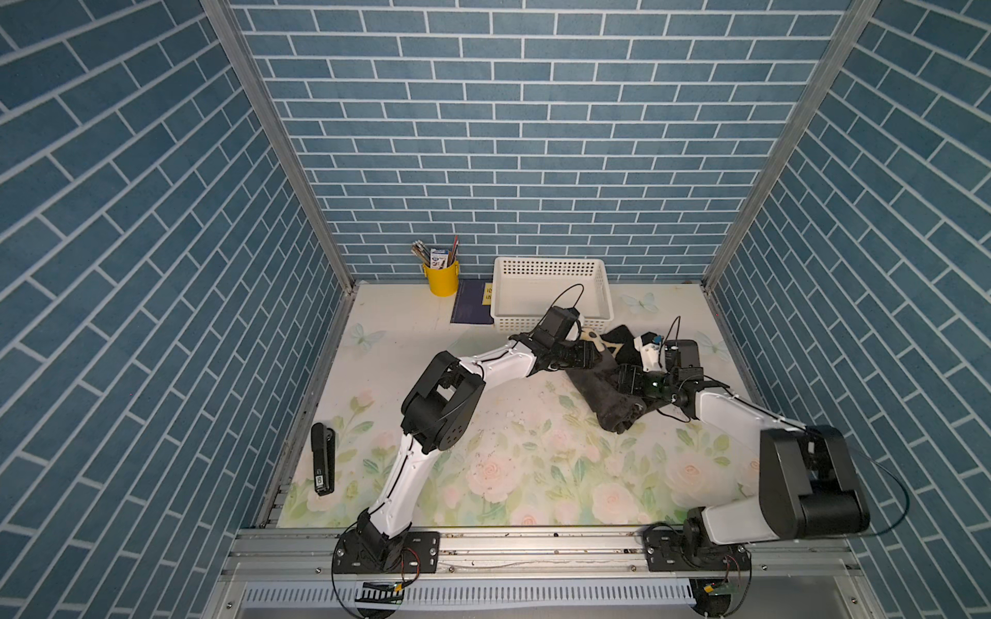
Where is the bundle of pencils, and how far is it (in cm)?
(417, 247), 107.4 cm
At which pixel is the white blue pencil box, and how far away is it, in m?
(439, 258), 1.072 m
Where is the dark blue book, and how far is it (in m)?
(470, 291), 1.197 m
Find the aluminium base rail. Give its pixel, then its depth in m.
(786, 574), 0.730 m
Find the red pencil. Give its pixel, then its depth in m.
(456, 242), 1.129 m
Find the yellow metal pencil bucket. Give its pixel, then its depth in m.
(443, 282), 1.165 m
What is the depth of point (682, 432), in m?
0.919
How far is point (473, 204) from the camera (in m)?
1.049
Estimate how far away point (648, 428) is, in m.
0.922
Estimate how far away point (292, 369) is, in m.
0.967
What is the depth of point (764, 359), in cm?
101.3
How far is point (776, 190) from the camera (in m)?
0.975
